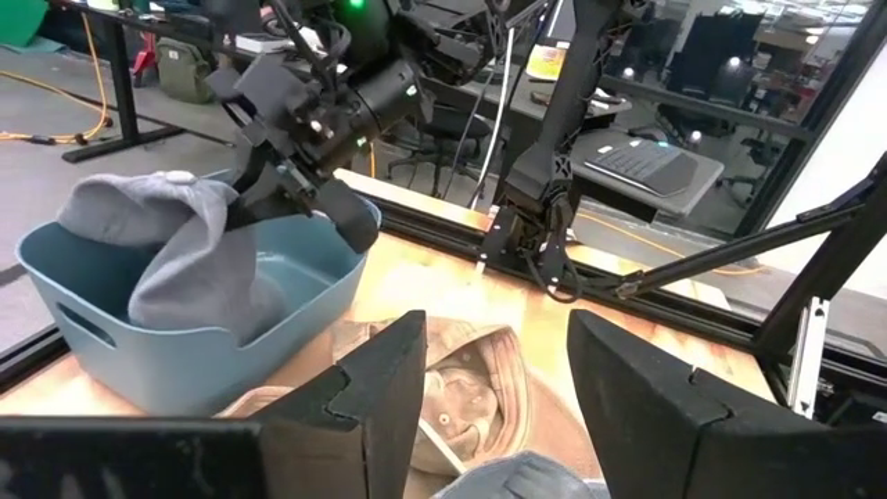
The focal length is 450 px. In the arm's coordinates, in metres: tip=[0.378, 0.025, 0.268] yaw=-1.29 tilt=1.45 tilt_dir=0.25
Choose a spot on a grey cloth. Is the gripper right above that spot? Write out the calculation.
Grey cloth: pixel (201, 290)
Going straight down, the gripper lands: below the image
Gap right in the image: about -0.162 m
Gap up in the image: about 0.198 m
Image right, in the arm's axes = (cos(yaw), sin(yaw)) = (cos(-1.29), sin(-1.29)) = (0.277, -0.961)
Image up, in the arm's axes = (-sin(yaw), cos(yaw)) = (0.961, 0.277)
Move = gap right * image right + gap up * image up = -0.162 * (0.277, -0.961) + 0.198 * (0.961, 0.277) = (0.145, 0.211) m
New position = tip + move = (0.378, 0.025) + (0.145, 0.211) = (0.523, 0.236) m
Length of the move = sqrt(0.145^2 + 0.211^2) = 0.256 m
Lined up (within 0.02 m)? 0.256 >= 0.02, so no
